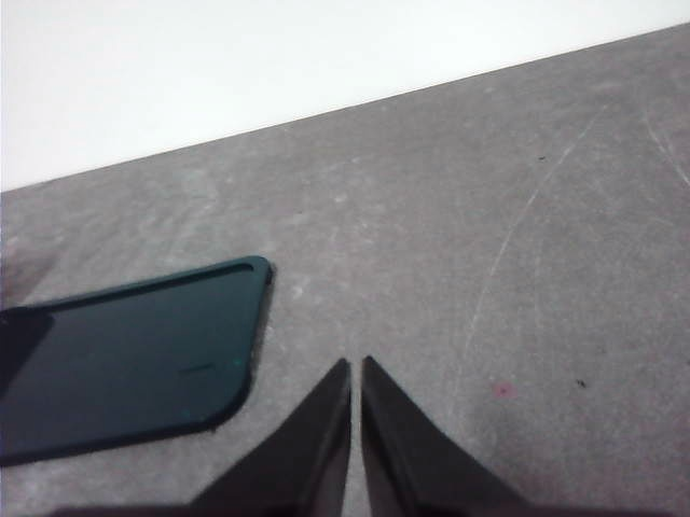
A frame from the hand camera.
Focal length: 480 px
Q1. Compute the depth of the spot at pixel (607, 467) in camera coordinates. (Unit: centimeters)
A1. 20.3 cm

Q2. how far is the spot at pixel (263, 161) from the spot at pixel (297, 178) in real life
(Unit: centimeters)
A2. 9.2 cm

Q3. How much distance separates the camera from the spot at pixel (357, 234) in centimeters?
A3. 40.7 cm

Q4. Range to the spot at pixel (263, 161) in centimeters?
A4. 60.4 cm

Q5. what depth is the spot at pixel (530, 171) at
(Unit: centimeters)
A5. 42.0 cm

